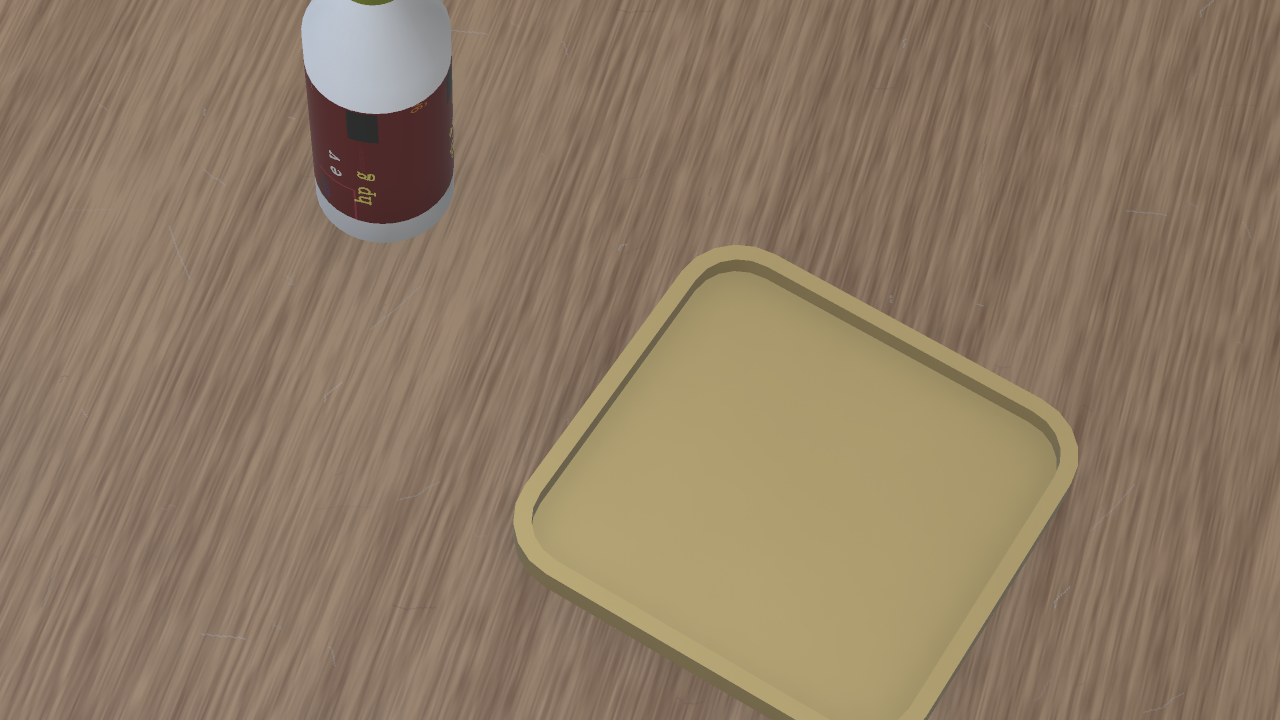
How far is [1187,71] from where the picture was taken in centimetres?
131.2

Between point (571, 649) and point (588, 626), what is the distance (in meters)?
0.01

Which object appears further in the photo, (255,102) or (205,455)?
(255,102)

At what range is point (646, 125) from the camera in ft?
4.22

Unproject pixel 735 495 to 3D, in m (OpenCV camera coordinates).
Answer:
(0.039, 0.055, 1.192)

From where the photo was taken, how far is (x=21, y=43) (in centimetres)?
129.3

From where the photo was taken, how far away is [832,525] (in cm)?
118.7

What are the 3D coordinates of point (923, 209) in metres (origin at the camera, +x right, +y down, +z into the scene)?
(0.122, -0.065, 1.269)

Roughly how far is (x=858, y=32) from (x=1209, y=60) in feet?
0.52

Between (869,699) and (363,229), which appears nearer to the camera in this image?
(869,699)

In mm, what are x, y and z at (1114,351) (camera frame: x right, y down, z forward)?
(200, -4, 1238)

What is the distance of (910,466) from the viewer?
120.2 centimetres

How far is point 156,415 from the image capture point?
1.20 meters

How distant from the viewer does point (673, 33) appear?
1.31m

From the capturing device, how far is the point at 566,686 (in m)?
1.15

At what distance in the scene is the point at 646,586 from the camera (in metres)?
1.17

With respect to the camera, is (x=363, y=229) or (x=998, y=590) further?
(x=363, y=229)

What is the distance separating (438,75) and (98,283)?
18.0 cm

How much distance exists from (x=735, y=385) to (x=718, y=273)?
5.5 cm

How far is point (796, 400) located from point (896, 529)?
2.78 inches

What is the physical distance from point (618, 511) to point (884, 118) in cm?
23.0
